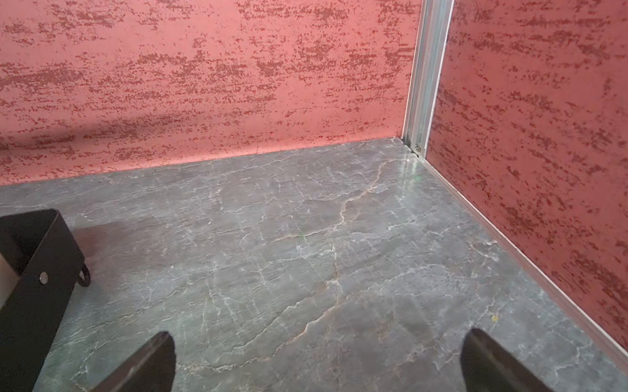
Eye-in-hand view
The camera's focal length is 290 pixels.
**Need the camera-distance difference: point (204, 145) minus point (225, 272).**
7.3 inches

**What's the depth of point (314, 265) in this frame?**
11.2 inches

**Depth of point (450, 16) from the viewer?**
16.2 inches

**What's the depth to point (174, 280)?**
10.8 inches

**What's the distance from my viewpoint to point (188, 165)?**
17.1 inches

**Guess how far point (65, 252) is from the lens.**
9.4 inches

